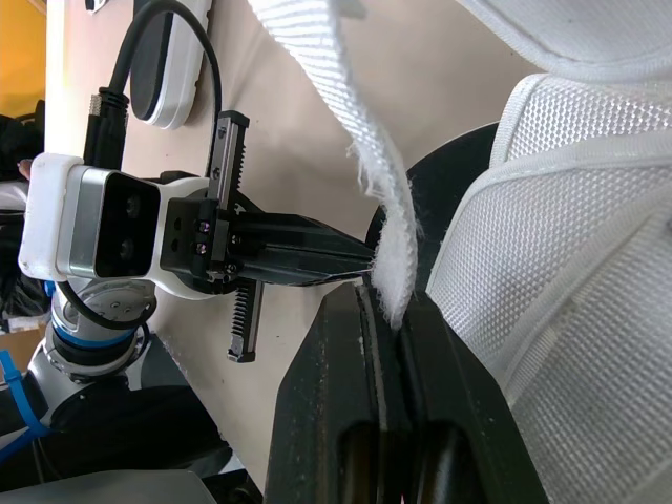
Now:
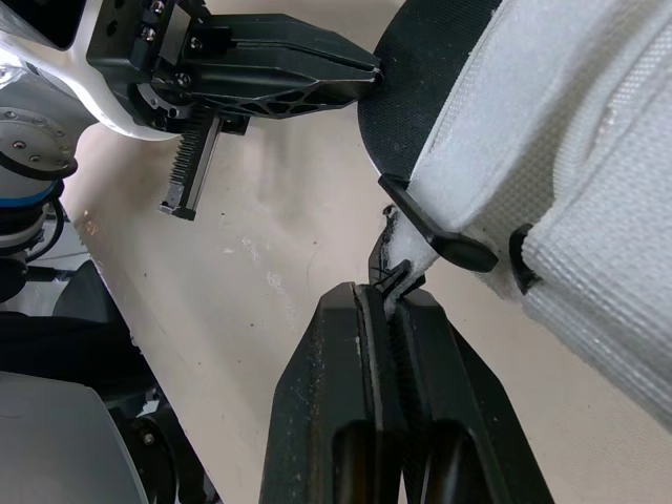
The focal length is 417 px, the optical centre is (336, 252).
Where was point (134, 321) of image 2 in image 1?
[220, 420]
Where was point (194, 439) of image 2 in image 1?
out of view
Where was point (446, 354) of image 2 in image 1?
on the gripper
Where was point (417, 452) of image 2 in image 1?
on the gripper
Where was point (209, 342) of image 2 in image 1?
hidden
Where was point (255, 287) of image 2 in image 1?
hidden
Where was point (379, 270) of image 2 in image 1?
on the gripper
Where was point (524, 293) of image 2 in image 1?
on the gripper
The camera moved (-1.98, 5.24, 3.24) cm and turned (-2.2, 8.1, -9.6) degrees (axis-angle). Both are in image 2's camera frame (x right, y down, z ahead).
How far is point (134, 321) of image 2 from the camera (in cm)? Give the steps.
Same point in image 1: (220, 420)
Lens distortion: small
Corrected for the turn = (220, 420) rotated by (2.2, -8.1, 9.6) degrees = (129, 383)
Disparity in y = 383 - 321 = 62 px
Pixels from centre = 383 - 252 = 131 px
Depth = (focal length * move down - pixels from centre * move ahead) / disparity = (417 * 5.24 - 131 * 3.24) / 62 = (2185.08 - 424.44) / 62 = 1760.64 / 62 = 28.4 cm
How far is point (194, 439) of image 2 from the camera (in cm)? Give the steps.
Same point in image 1: out of view, so can't triangulate
Depth ~ 24.4 cm
